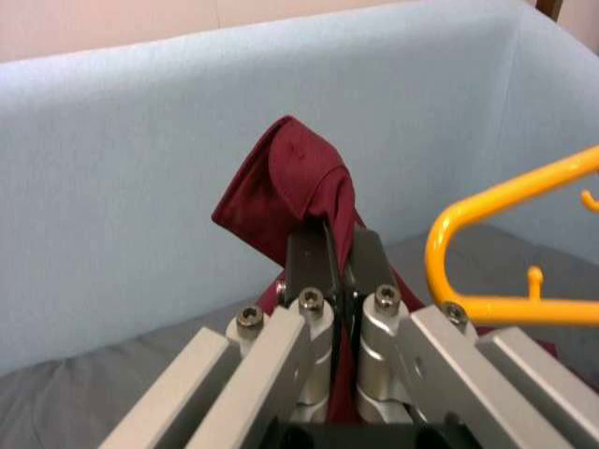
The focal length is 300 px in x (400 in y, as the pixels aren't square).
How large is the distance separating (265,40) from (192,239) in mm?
289

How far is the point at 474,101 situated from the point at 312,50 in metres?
0.388

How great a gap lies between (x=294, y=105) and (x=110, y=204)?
32.6 cm

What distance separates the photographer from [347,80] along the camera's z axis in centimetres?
54.9

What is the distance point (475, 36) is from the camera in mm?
608

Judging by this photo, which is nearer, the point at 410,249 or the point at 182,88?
the point at 182,88

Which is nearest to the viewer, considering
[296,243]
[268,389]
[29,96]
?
[268,389]

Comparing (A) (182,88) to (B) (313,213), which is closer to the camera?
(B) (313,213)

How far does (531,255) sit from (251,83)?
1.992ft

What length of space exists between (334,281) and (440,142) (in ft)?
2.162

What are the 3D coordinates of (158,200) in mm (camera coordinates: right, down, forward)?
(-230, -32, 507)

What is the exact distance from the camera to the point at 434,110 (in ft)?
2.072

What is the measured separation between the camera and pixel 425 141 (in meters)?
0.648

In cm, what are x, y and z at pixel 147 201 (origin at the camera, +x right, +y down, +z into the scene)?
(-24.6, -3.0, 50.1)

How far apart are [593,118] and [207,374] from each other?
28.53 inches

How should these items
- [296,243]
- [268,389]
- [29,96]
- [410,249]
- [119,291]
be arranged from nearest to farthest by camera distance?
[268,389]
[296,243]
[29,96]
[119,291]
[410,249]

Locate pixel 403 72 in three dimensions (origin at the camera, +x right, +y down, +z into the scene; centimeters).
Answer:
(20.6, -22.1, 58.0)

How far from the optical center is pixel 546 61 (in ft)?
1.911

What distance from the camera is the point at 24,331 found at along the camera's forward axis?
0.501 metres

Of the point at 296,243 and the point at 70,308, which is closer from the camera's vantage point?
the point at 296,243

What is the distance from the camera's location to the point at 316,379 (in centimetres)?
8.8

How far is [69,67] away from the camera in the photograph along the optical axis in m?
0.444

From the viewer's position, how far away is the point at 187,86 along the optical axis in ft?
1.545
